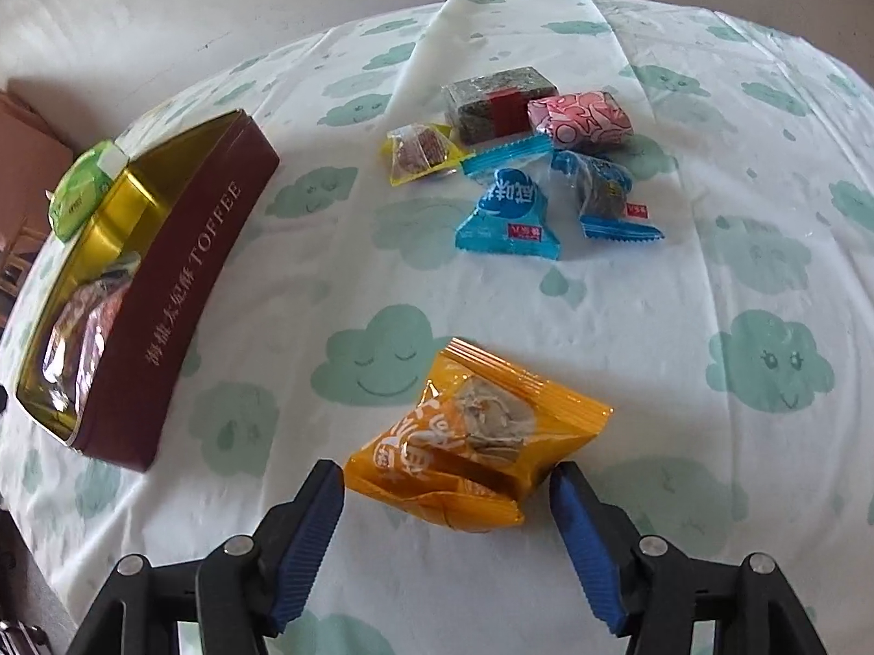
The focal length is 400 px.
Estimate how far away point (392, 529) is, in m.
0.131
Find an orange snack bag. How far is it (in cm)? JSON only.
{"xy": [490, 425], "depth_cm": 10.9}
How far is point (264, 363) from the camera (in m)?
0.173
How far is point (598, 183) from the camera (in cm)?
14.7
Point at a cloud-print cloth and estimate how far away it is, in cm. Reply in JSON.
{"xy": [778, 358], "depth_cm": 11.9}
